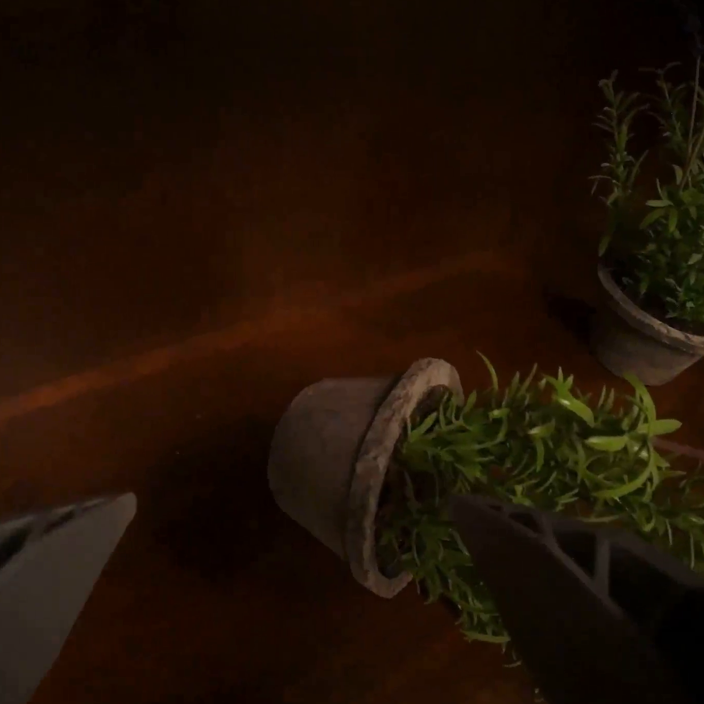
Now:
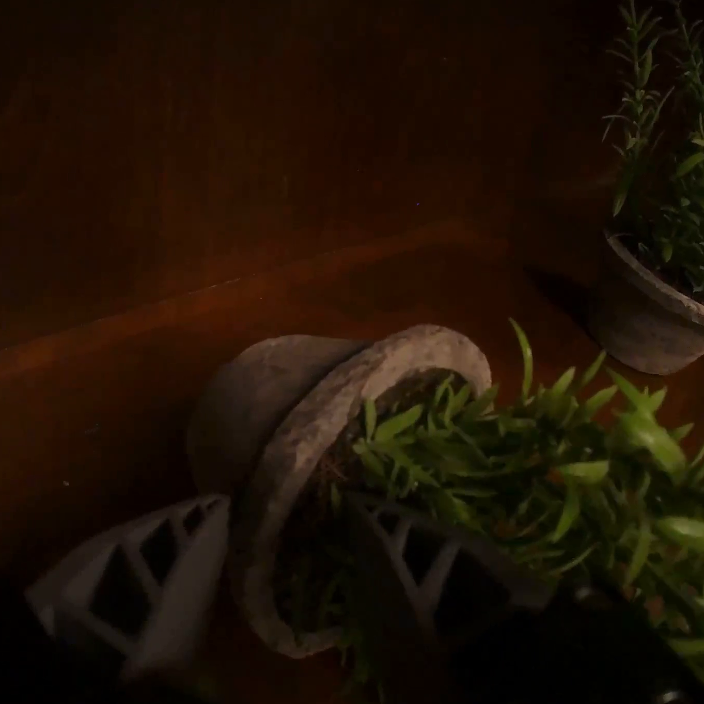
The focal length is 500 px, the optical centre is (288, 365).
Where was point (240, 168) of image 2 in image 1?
[304, 224]
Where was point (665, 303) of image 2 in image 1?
[640, 328]
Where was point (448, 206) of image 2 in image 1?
[477, 241]
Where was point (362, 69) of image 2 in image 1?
[397, 145]
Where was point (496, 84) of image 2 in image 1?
[514, 141]
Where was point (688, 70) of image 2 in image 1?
[668, 130]
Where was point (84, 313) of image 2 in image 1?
[188, 332]
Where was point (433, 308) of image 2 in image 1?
[457, 328]
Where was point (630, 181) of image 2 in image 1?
[615, 227]
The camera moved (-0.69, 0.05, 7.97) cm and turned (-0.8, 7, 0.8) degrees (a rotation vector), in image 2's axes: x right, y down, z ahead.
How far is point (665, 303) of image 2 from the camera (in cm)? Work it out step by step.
Match in image 1: (640, 328)
Lens distortion: too large to triangulate
Depth ≈ 22.2 cm
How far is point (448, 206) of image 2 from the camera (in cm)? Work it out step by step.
Match in image 1: (477, 241)
Lens distortion: small
Corrected for the turn = (477, 241) rotated by (0.8, -7, -0.8) degrees = (409, 236)
Shift in x = 409 − 448 = -39 px
Pixels from centre = 409 − 288 = 121 px
Depth = (focal length × move right − pixels from centre × move ahead) / shift = (500 × (-0.69) − 121 × 7.97) / (-39) = (-345 − 964.37) / (-39) = -1309.37 / (-39) = 33.6 cm
